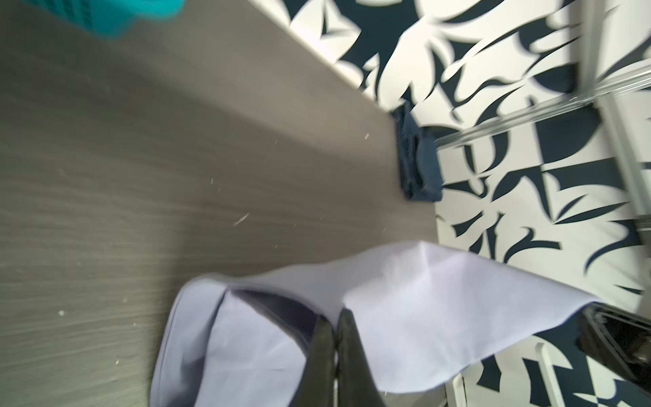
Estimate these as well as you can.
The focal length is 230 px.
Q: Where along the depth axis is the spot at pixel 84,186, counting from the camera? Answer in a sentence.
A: From the lens, the spot at pixel 84,186 is about 20.0 centimetres away.
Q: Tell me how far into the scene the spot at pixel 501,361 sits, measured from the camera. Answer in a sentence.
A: The camera sees the spot at pixel 501,361 at a depth of 64.4 centimetres.
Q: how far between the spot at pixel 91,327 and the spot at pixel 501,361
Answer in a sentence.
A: Measured point to point, the spot at pixel 91,327 and the spot at pixel 501,361 are 88.1 centimetres apart.
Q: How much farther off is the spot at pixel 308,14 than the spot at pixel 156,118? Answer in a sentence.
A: Depth-wise, the spot at pixel 308,14 exceeds the spot at pixel 156,118 by 18.8 centimetres.
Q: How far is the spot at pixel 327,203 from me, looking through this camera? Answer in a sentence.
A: Relative to the camera, the spot at pixel 327,203 sits at a depth of 41.4 centimetres.
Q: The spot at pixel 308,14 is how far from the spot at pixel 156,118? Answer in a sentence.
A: The distance from the spot at pixel 156,118 to the spot at pixel 308,14 is 34.1 centimetres.
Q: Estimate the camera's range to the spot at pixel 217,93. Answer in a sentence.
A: The distance from the camera to the spot at pixel 217,93 is 30.1 centimetres.
